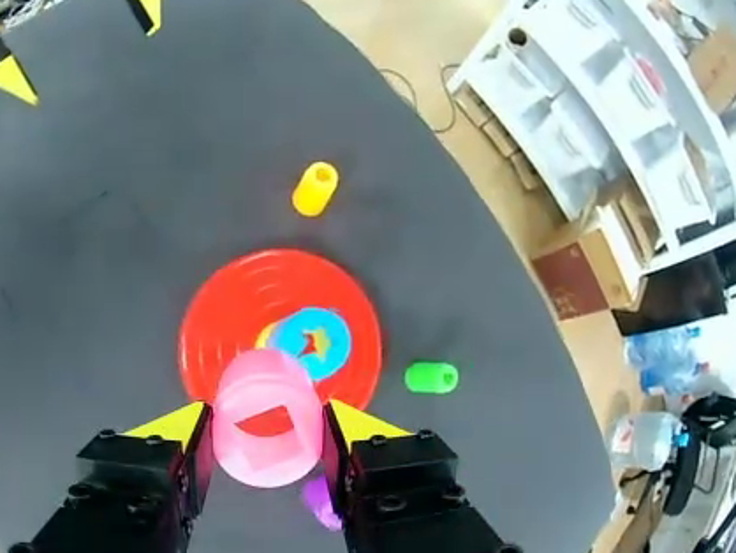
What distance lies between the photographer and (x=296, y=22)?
1.298 feet

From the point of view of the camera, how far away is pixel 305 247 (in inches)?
13.16

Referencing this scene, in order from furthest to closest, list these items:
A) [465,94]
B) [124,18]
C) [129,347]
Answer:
[465,94] → [124,18] → [129,347]

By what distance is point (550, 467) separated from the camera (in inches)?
15.39

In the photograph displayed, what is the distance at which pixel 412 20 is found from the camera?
5.121ft

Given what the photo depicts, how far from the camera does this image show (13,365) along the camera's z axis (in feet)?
0.687

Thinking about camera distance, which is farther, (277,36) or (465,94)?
(465,94)

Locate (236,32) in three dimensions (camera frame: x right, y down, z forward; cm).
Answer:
(-14.2, -29.9, 36.2)

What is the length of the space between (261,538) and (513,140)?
170.8 cm

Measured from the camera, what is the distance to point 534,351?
1.340 feet

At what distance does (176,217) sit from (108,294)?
93mm

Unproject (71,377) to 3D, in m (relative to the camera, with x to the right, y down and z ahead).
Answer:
(-0.244, 0.090, 0.232)

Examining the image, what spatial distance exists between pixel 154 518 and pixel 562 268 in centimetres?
146.3

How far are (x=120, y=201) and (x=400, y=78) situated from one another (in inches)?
55.25

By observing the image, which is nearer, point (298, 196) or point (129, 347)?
point (129, 347)

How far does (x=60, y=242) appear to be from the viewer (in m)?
0.249

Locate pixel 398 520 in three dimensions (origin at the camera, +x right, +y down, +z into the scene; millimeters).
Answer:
(10, 51, 67)

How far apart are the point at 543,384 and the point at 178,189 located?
0.453 metres

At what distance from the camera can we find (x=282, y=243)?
1.072ft

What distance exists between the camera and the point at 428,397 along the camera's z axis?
34.9 cm

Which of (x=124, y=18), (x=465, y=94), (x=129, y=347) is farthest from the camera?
(x=465, y=94)

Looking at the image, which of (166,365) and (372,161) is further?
(372,161)

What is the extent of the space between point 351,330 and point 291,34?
0.362 metres
